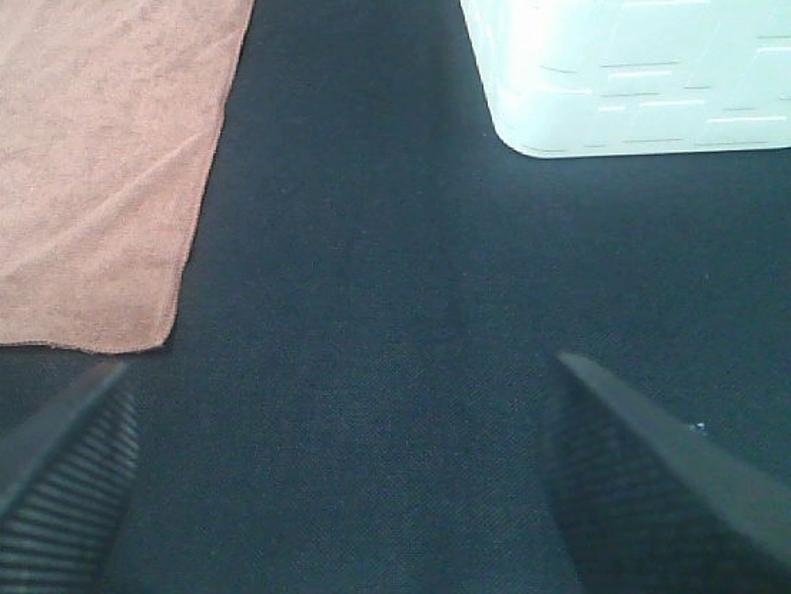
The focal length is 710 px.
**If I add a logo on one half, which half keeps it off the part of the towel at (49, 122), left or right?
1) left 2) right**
2

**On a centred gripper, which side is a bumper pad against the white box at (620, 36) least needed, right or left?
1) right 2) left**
2

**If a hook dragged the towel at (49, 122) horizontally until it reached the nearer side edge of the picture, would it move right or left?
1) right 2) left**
2

